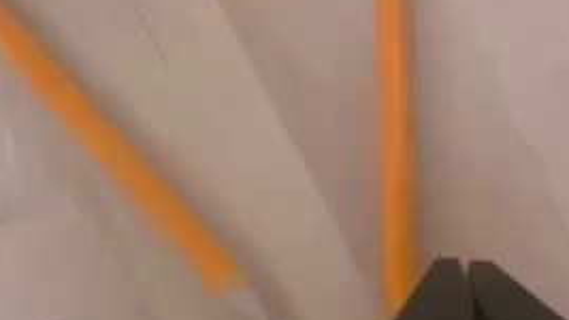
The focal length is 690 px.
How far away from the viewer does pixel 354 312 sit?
0.500ft

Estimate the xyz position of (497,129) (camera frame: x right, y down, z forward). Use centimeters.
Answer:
(4.8, -0.7, 15.0)

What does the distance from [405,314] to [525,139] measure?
0.265ft

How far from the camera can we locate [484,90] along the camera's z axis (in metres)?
0.15

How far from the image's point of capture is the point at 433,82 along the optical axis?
0.506 ft

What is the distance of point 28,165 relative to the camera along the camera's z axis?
0.17m

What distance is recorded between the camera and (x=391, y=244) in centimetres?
15.0

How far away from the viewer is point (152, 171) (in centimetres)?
16.7

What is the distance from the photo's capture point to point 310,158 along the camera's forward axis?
159 millimetres

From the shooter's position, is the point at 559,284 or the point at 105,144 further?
the point at 105,144

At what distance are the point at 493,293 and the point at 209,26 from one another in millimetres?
105

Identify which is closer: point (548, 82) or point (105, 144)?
point (548, 82)

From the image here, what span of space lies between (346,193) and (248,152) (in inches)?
0.97

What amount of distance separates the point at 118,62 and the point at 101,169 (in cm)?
2.5

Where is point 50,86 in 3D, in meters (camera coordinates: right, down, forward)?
(-0.054, -0.017, 0.174)

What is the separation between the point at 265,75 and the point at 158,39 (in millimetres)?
27

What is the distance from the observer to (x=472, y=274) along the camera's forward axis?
9.6 centimetres

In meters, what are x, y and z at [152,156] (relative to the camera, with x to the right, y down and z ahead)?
(-0.030, 0.000, 0.168)

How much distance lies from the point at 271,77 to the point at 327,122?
17 millimetres

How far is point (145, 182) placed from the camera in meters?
0.17

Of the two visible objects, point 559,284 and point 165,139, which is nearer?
point 559,284
